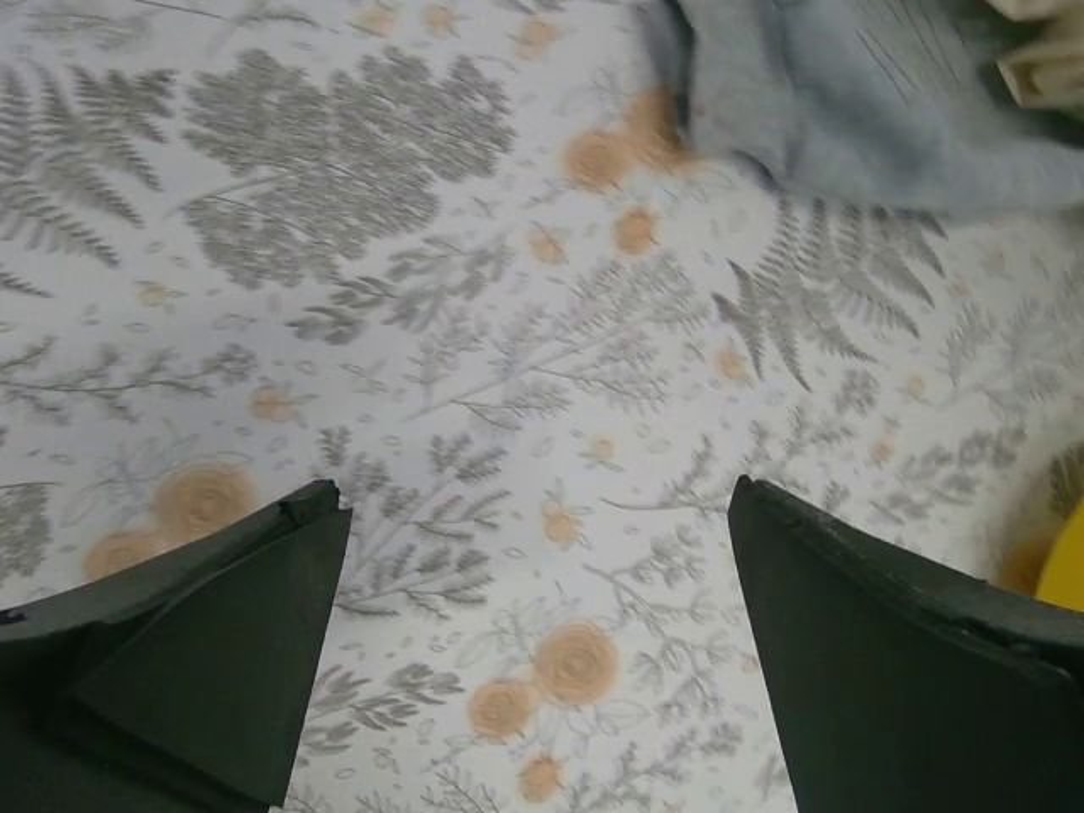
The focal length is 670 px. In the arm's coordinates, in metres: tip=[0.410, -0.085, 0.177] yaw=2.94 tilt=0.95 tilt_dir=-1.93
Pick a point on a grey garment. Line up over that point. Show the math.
Grey garment: pixel (871, 102)
Spot straight below the gripper: (467, 469)
Error right in the picture ~ 0.172 m
Error up in the picture ~ 0.164 m
Picture right, in the arm's axes = (cos(yaw), sin(yaw)) = (cos(2.94), sin(2.94)) = (-0.980, 0.200)
Picture up, in the arm's axes = (-sin(yaw), cos(yaw)) = (-0.200, -0.980)
Move = error right * picture right + error up * picture up = 0.172 * (-0.980, 0.200) + 0.164 * (-0.200, -0.980) = (-0.201, -0.126) m
Target = tip + move = (0.410, -0.085) + (-0.201, -0.126) = (0.209, -0.211) m
Length of the move = sqrt((-0.201)**2 + (-0.126)**2) = 0.237 m
Already lined up (within 0.02 m)? 0.237 >= 0.02, so no
